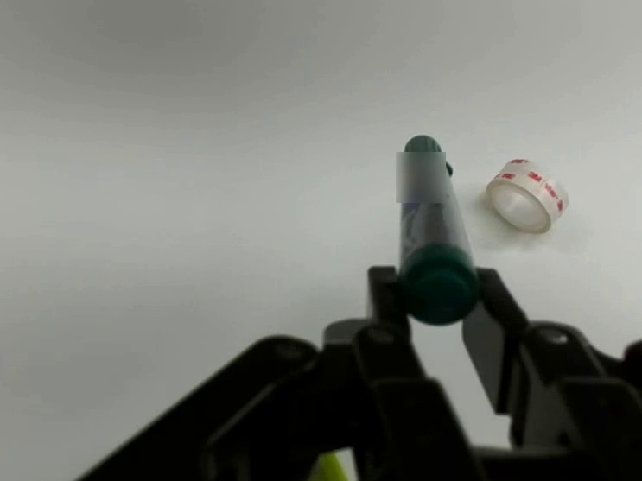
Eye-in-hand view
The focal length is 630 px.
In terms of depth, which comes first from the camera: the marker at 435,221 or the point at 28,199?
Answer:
The marker at 435,221
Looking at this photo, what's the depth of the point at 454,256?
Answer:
15.3 cm
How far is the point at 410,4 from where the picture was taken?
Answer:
43.6 cm
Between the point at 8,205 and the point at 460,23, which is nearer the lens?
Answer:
The point at 8,205
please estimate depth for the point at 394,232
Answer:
38.1 cm
